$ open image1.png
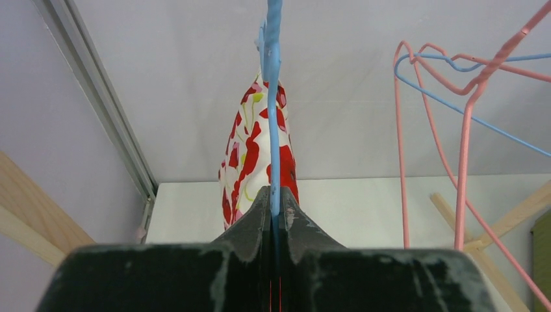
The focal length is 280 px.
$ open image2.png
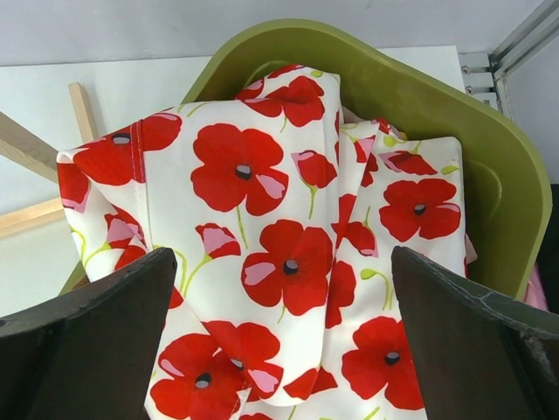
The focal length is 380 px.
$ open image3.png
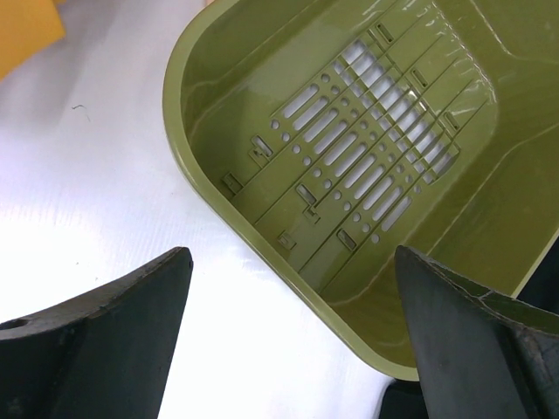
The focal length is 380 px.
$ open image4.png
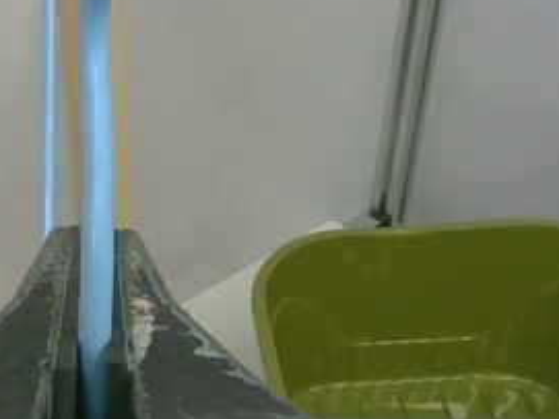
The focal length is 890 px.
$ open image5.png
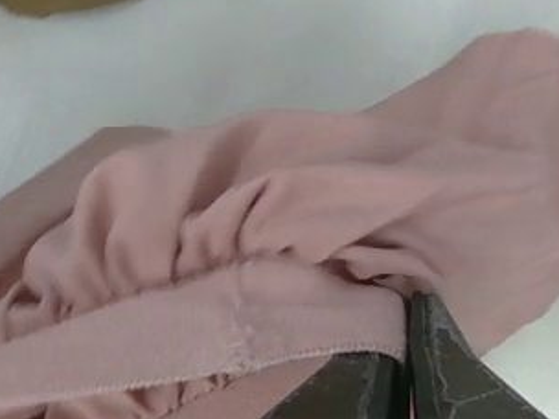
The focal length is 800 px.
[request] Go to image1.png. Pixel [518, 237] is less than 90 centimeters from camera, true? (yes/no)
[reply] Yes
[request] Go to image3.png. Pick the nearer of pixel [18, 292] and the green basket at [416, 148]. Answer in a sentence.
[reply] In the depth comparison of pixel [18, 292] and the green basket at [416, 148], the closer one is pixel [18, 292].
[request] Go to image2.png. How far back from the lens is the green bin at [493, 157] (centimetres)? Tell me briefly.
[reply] The green bin at [493, 157] sits 31.1 centimeters from the camera.
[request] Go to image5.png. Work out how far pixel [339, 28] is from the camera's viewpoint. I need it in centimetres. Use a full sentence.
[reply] The distance from the camera to pixel [339, 28] comes out to 41.6 centimeters.
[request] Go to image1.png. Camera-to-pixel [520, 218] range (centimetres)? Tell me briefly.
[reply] Pixel [520, 218] sits 48.3 centimeters from the camera.
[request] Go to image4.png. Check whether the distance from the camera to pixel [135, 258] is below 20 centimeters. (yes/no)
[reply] Yes
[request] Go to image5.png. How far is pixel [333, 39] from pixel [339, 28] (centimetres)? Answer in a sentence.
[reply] Measured in 3D, the distance from pixel [333, 39] to pixel [339, 28] is 0.7 centimeters.
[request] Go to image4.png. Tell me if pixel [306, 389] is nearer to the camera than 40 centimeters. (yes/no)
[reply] No
